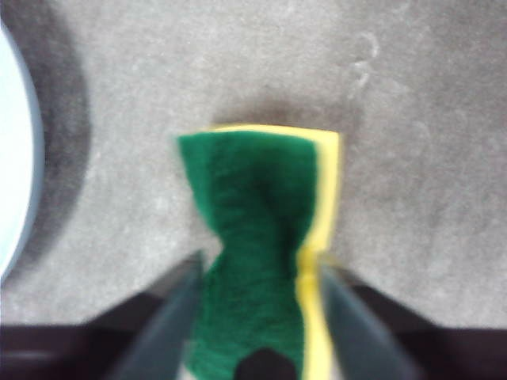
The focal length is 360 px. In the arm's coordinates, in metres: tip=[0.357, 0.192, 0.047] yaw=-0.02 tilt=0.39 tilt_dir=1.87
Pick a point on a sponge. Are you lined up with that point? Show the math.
Sponge: pixel (264, 181)
Where the gripper would land: (262, 253)
Error right in the picture ≈ 0.000 m
Error up in the picture ≈ 0.029 m
Picture right, in the arm's axes = (cos(yaw), sin(yaw)) = (cos(-0.02), sin(-0.02)) = (1.000, -0.020)
Picture up, in the arm's axes = (-sin(yaw), cos(yaw)) = (0.020, 1.000)
Move = error right × picture right + error up × picture up = 0.000 × (1.000, -0.020) + 0.029 × (0.020, 1.000) = (0.001, 0.029) m
Goal = tip + move = (0.357, 0.192) + (0.001, 0.029) = (0.358, 0.221) m
Length of the move = √(0.001² + 0.029²) = 0.029 m
Lined up (within 0.02 m)? 0.029 ≥ 0.02, so no
